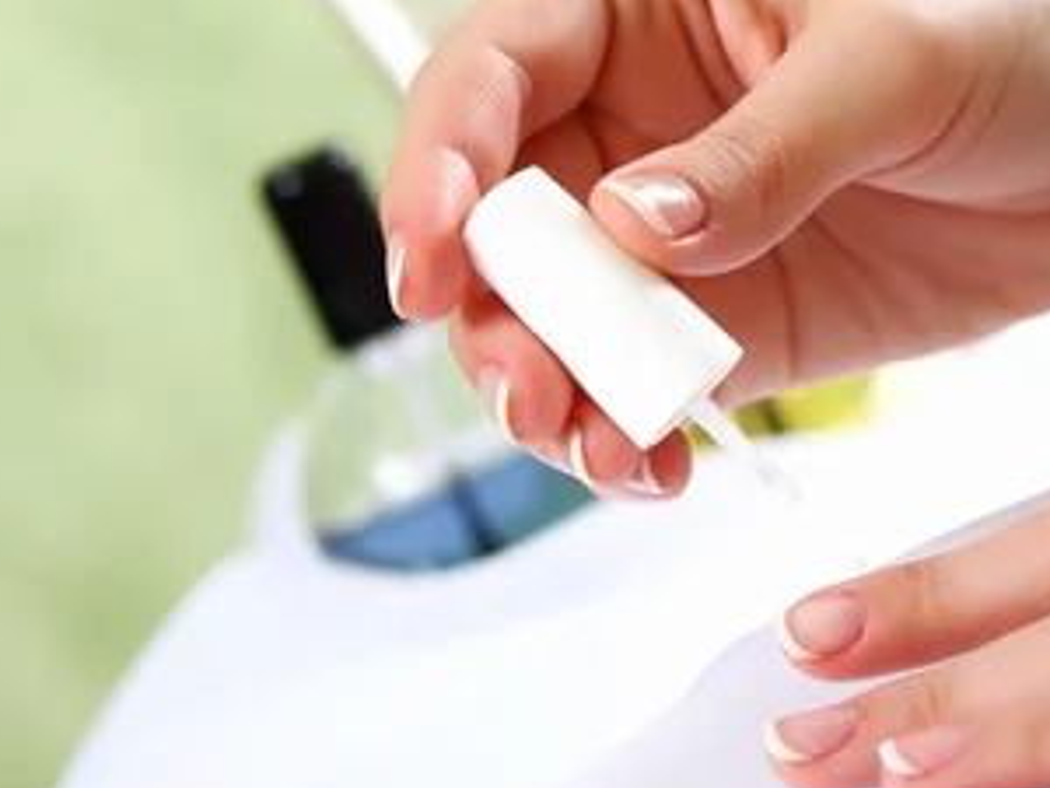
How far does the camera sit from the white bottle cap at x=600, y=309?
The picture puts the white bottle cap at x=600, y=309 at a depth of 13.8 inches.
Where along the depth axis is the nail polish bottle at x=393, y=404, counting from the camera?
The distance from the camera to the nail polish bottle at x=393, y=404 is 20.4 inches.
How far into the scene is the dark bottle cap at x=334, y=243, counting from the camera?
The dark bottle cap at x=334, y=243 appears at a camera distance of 19.8 inches.
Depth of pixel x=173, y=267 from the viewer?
The depth of pixel x=173, y=267 is 23.7 inches.
